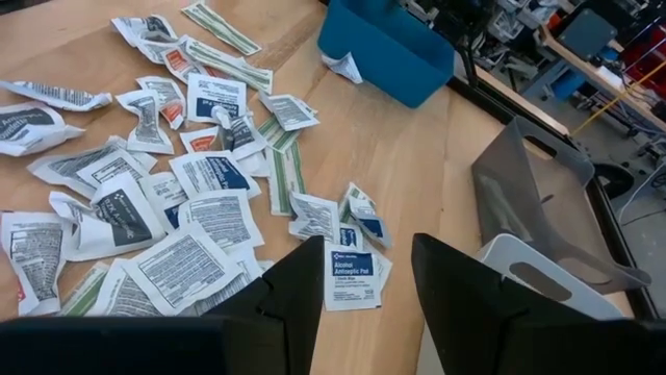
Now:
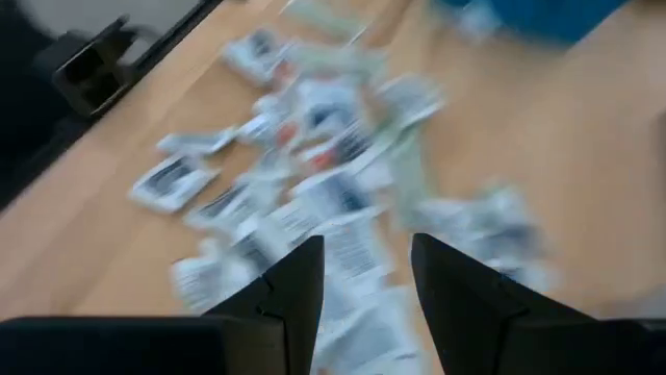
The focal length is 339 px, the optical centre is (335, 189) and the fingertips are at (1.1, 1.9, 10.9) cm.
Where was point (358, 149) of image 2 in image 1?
[240, 141]
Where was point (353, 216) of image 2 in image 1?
[230, 194]
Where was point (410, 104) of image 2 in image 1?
[290, 117]
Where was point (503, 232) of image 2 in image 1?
[355, 227]
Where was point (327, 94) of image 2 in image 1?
[216, 90]
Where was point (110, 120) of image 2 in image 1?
out of view
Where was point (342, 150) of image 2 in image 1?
[225, 139]
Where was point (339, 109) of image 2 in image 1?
[227, 105]
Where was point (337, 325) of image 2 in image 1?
[204, 287]
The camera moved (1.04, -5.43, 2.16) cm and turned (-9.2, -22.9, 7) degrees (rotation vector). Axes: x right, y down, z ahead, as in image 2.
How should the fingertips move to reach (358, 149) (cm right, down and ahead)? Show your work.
In image 1: (240, 141)
Lens distortion: small
With the camera's turn undone = (240, 141) rotated by (9.2, 22.9, -7) degrees = (369, 90)
Disparity in y = 90 - 149 = -59 px
Pixels from centre = 90 - 189 = -99 px
Depth = (focal length · move down - pixels from centre · move ahead) / disparity = (339 · (-5.43) - (-99) · 2.16) / (-59) = (-1840.77 - (-213.84)) / (-59) = -1626.93 / (-59) = 27.6 cm
Right of the camera = (x - centre x) · depth / focal length = (358 - 335) · 27.6 / 339 = 1.9 cm
Down from the camera = (y - centre y) · depth / focal length = (149 - 189) · 27.6 / 339 = -3.3 cm
From the fingertips = (right, down, depth) - fingertips = (1.9, -3.3, 27.6) - (1.1, 1.9, 10.9) = (0.8, -5.2, 16.7) cm
Would closing now pinch that exact spot? no
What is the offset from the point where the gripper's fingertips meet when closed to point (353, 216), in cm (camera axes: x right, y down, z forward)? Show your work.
In image 1: (230, 194)
Lens distortion: small
With the camera's turn undone = (230, 194) rotated by (9.2, 22.9, -7) degrees = (366, 144)
Disparity in y = 144 - 216 = -72 px
Pixels from centre = 144 - 189 = -45 px
Depth = (focal length · move down - pixels from centre · move ahead) / disparity = (339 · (-5.43) - (-45) · 2.16) / (-72) = (-1840.77 - (-97.2)) / (-72) = -1743.57 / (-72) = 24.2 cm
Right of the camera = (x - centre x) · depth / focal length = (353 - 335) · 24.2 / 339 = 1.3 cm
Down from the camera = (y - centre y) · depth / focal length = (216 - 189) · 24.2 / 339 = 1.9 cm
From the fingertips = (right, down, depth) - fingertips = (1.3, 1.9, 24.2) - (1.1, 1.9, 10.9) = (0.2, 0.0, 13.3) cm
Would closing now pinch that exact spot? no
